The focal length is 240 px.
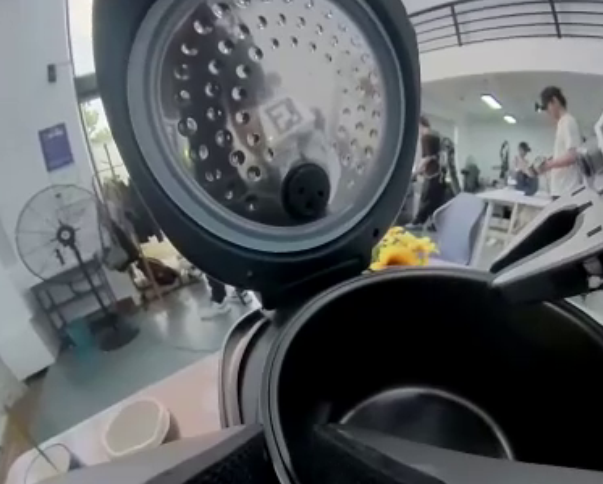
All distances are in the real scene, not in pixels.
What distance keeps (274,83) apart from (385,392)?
24.5cm

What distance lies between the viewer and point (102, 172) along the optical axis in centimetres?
218.6

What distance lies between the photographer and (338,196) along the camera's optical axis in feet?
0.743

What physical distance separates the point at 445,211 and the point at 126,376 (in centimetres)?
245.1

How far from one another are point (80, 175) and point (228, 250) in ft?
9.555

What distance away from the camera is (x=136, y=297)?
7.750 ft

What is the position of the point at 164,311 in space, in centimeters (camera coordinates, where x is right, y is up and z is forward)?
(-136.8, -64.0, 213.9)

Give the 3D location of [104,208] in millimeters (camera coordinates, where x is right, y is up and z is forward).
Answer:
(-1982, 451, 2123)

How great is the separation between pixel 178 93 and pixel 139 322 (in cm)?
250.4

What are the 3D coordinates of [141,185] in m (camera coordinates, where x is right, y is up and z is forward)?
(-0.093, 0.038, 0.132)

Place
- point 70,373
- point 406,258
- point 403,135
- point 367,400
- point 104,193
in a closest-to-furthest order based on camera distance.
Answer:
1. point 367,400
2. point 403,135
3. point 406,258
4. point 70,373
5. point 104,193

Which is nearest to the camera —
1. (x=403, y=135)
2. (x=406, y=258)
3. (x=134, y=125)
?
(x=134, y=125)

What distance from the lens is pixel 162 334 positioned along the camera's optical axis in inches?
69.69

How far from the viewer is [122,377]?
1.266 metres

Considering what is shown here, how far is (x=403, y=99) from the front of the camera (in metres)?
0.226

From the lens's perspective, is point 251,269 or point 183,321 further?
point 183,321

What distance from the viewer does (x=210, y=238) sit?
152 mm

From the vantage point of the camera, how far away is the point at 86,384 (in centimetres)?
119.7

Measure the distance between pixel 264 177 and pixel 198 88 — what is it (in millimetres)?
76

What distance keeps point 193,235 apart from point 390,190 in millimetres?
192

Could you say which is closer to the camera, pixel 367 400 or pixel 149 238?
pixel 367 400

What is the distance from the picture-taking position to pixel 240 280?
0.162 meters

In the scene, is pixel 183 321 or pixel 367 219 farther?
pixel 183 321
